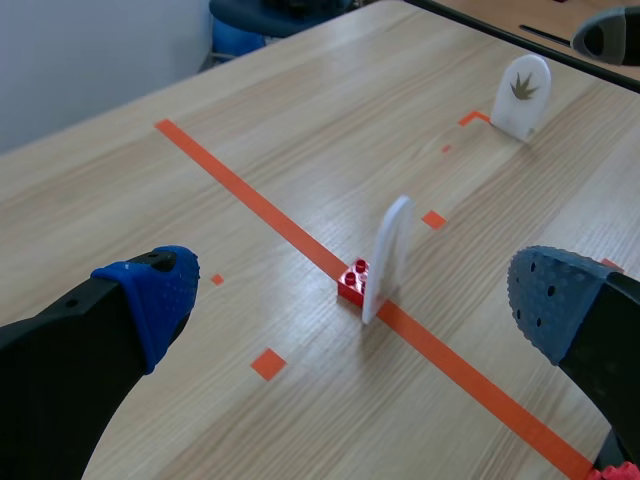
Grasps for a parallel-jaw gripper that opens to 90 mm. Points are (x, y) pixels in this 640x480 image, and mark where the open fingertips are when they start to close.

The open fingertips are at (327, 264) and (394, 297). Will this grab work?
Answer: No

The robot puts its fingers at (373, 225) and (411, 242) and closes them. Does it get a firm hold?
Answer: Yes

